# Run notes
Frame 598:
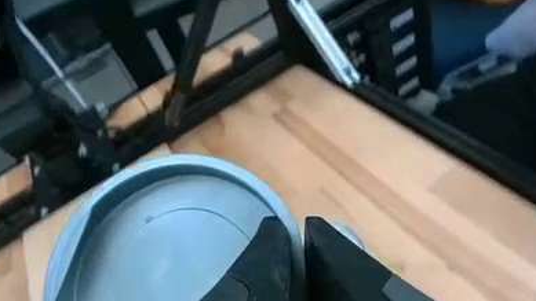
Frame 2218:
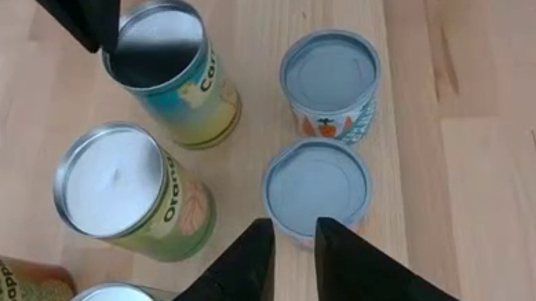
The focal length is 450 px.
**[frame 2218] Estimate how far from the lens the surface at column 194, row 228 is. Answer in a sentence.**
It's roughly 297 millimetres from the lens.

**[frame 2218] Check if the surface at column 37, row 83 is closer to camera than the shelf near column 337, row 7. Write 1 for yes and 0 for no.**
0

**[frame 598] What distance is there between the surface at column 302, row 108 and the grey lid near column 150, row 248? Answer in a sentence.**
That's roughly 488 millimetres.

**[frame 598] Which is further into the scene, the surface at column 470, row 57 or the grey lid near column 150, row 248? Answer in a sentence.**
The surface at column 470, row 57 is more distant.

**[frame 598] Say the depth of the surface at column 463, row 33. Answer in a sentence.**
The camera is 1058 millimetres from the surface at column 463, row 33.

